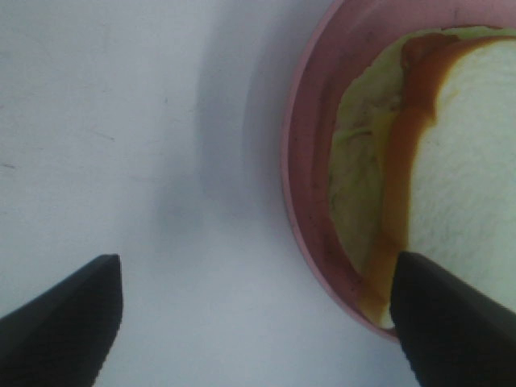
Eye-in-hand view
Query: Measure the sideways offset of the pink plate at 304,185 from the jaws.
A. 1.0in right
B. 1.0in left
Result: A. 1.0in right
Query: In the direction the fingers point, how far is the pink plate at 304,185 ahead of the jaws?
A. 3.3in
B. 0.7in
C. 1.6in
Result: A. 3.3in
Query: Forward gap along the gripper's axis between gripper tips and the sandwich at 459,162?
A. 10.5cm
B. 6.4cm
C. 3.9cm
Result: B. 6.4cm
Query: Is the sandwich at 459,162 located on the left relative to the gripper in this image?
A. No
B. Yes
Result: A. No
